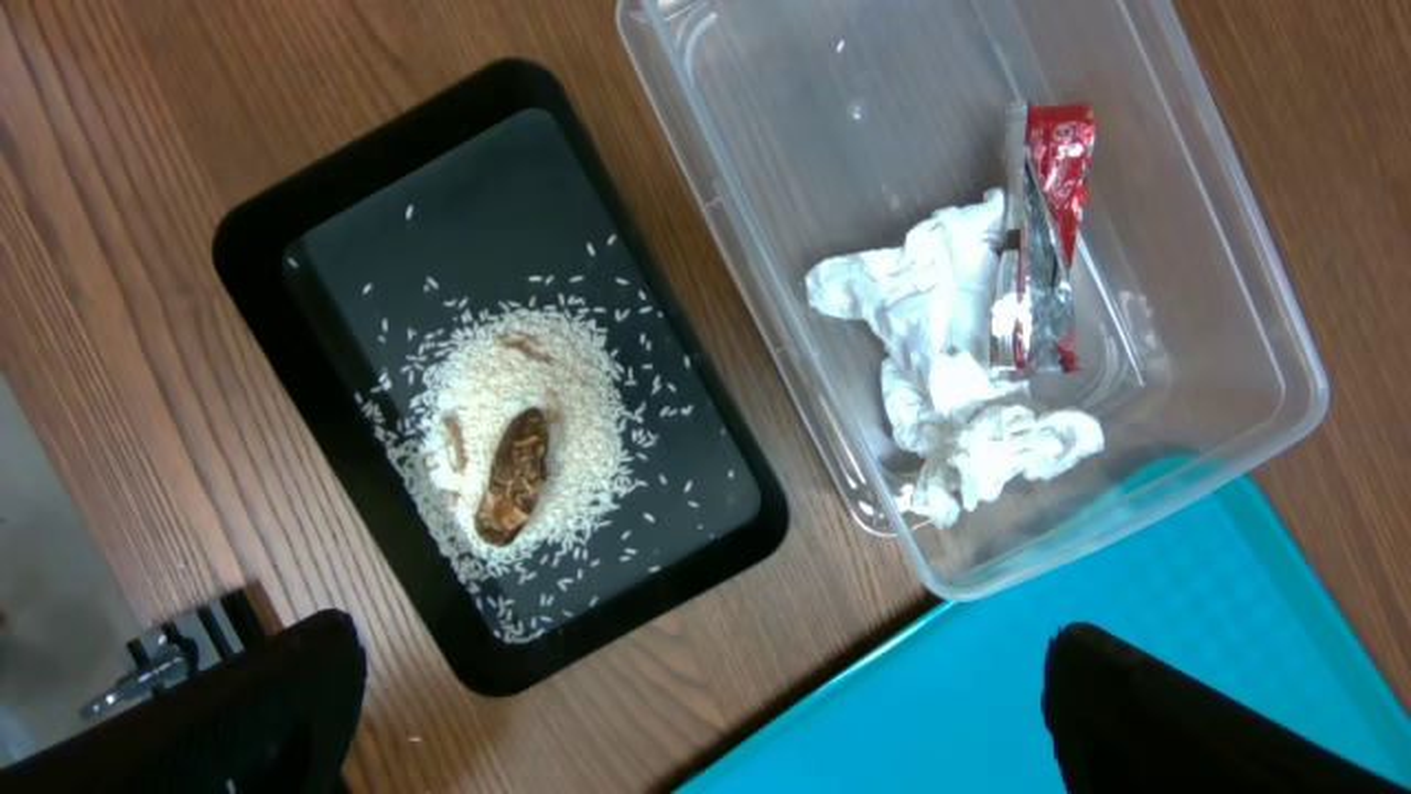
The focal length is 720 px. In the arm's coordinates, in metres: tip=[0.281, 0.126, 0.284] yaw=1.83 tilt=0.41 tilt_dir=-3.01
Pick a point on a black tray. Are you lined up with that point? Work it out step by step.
Black tray: pixel (481, 162)
Spot straight below the gripper: (674, 435)
Error right in the image ≈ -0.102 m
Error up in the image ≈ 0.140 m
Image right, in the arm's axes = (cos(yaw), sin(yaw)) = (cos(1.83), sin(1.83)) = (-0.256, 0.967)
Image up, in the arm's axes = (-sin(yaw), cos(yaw)) = (-0.967, -0.256)
Move = error right × image right + error up × image up = -0.102 × (-0.256, 0.967) + 0.140 × (-0.967, -0.256) = (-0.109, -0.134) m
Goal = tip + move = (0.281, 0.126) + (-0.109, -0.134) = (0.172, -0.008) m
Distance to move = √((-0.109)² + (-0.134)²) = 0.173 m
Lined up (within 0.02 m)? 0.173 ≥ 0.02, so no
